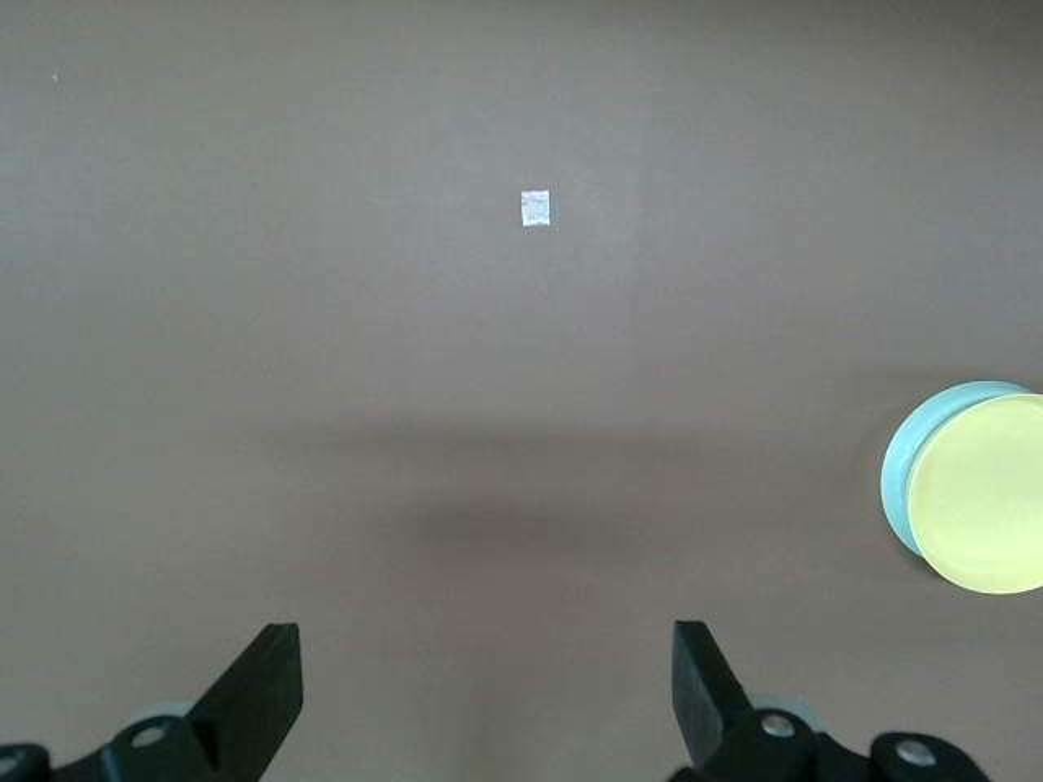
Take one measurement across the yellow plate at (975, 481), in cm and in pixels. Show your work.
Actual size ≈ 17.1 cm
Edge pixels: (975, 406), (975, 590)
Size in pixels = 590 - 406 = 184 px
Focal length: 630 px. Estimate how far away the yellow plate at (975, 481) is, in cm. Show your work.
Depth = focal length * actual size / size in pixels = 630 * 17.1 / 184 = 58.5 cm
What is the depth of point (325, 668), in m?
0.619
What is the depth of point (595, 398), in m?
0.575
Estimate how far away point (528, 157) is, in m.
0.542
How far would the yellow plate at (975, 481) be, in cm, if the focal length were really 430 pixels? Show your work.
Depth = focal length * actual size / size in pixels = 430 * 17.1 / 184 = 40.0 cm
